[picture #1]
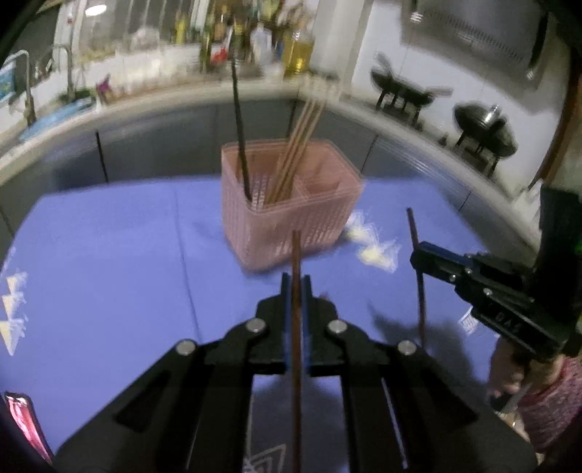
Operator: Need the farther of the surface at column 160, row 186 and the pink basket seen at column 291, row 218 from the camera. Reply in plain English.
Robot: Of the surface at column 160, row 186 and the pink basket seen at column 291, row 218, the one with the larger depth is the surface at column 160, row 186.
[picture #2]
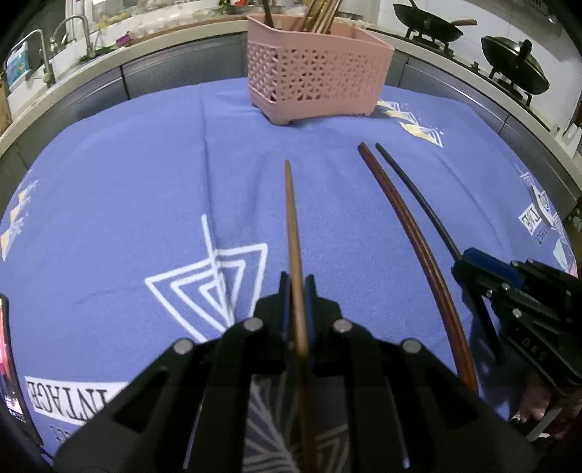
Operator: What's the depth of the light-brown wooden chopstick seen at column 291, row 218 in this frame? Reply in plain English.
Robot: Relative to the camera, the light-brown wooden chopstick seen at column 291, row 218 sits at a depth of 5.9 inches.
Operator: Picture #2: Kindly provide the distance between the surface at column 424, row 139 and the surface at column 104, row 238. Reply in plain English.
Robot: From the surface at column 424, row 139 to the surface at column 104, row 238 it is 14.5 inches.
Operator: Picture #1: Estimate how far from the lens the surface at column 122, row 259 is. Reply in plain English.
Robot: From the look of it, the surface at column 122, row 259 is 8.9 inches from the camera.
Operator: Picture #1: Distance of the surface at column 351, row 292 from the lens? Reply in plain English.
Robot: Seen from the camera, the surface at column 351, row 292 lies at a depth of 11.2 inches.
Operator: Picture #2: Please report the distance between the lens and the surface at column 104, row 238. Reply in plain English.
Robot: From the look of it, the surface at column 104, row 238 is 4.9 inches from the camera.
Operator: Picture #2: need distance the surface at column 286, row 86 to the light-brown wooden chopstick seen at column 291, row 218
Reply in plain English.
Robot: The surface at column 286, row 86 and the light-brown wooden chopstick seen at column 291, row 218 are 5.3 inches apart.
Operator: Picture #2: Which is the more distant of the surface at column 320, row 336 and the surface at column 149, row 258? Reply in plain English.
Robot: Comparing the surface at column 149, row 258 and the surface at column 320, row 336, the more distant object is the surface at column 149, row 258.
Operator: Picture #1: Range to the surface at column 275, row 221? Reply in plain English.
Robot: The distance from the camera to the surface at column 275, row 221 is 8.5 inches.
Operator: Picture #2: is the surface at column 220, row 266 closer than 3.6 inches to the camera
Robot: No.
